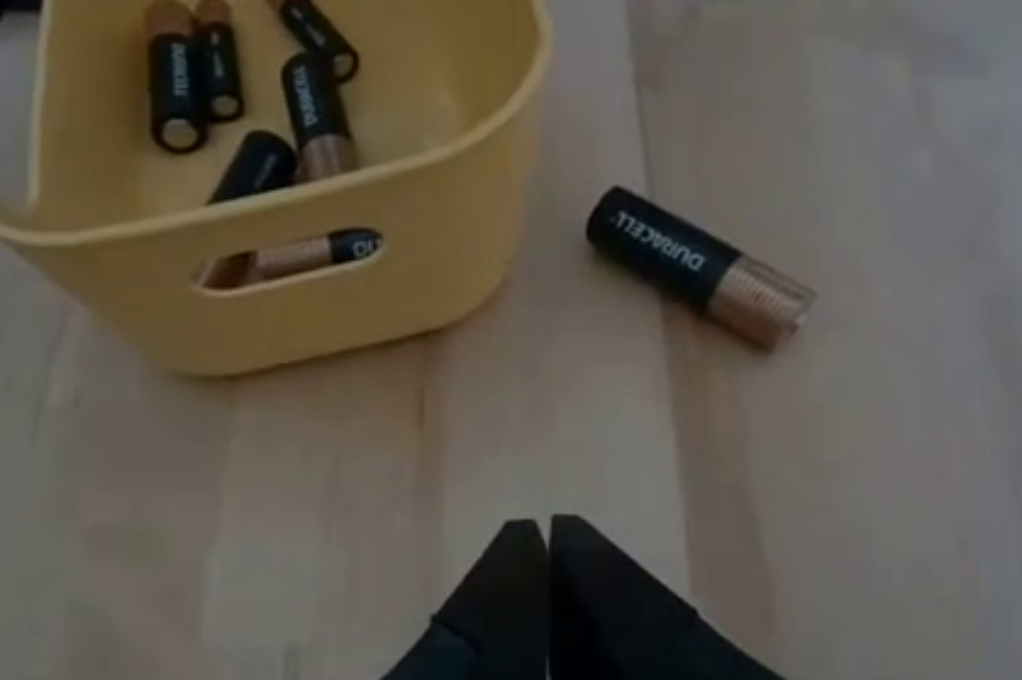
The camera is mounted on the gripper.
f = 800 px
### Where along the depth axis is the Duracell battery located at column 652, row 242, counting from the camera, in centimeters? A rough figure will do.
17 centimeters.

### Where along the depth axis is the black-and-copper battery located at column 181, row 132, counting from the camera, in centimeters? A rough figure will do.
20 centimeters.

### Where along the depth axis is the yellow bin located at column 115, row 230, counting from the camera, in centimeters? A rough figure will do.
13 centimeters.

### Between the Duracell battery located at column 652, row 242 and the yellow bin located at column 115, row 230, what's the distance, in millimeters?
105 millimeters.

